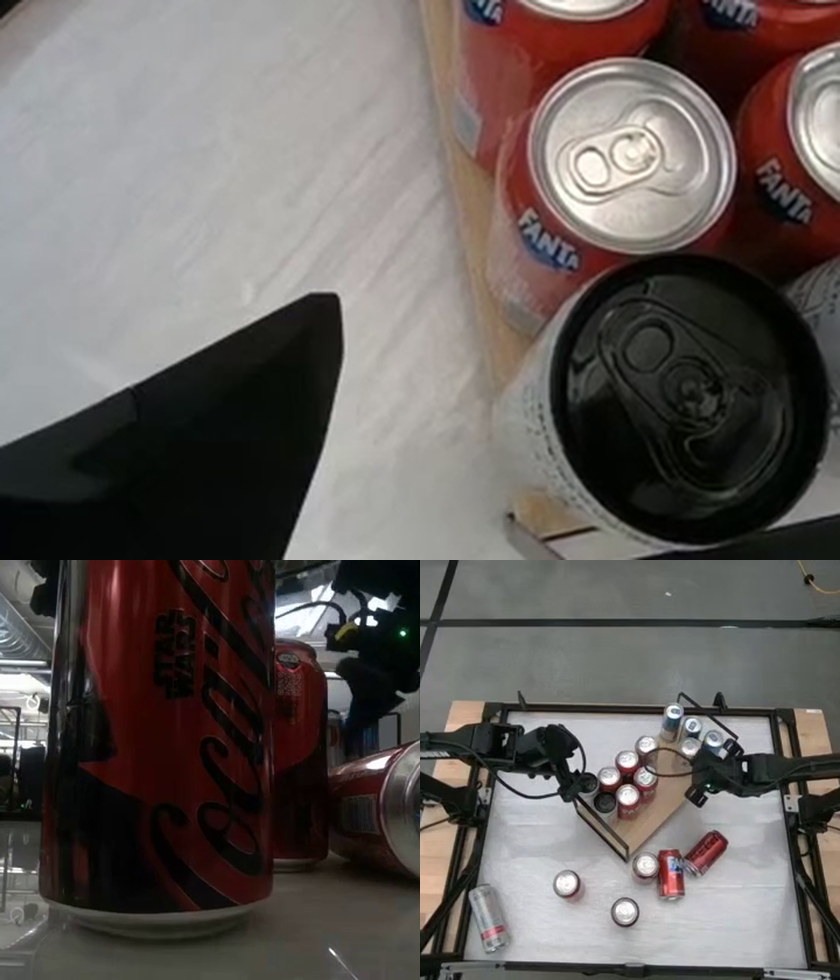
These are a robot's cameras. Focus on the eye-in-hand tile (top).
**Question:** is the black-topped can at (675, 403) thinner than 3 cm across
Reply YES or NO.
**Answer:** NO

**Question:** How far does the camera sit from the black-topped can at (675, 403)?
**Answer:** 14.7 cm

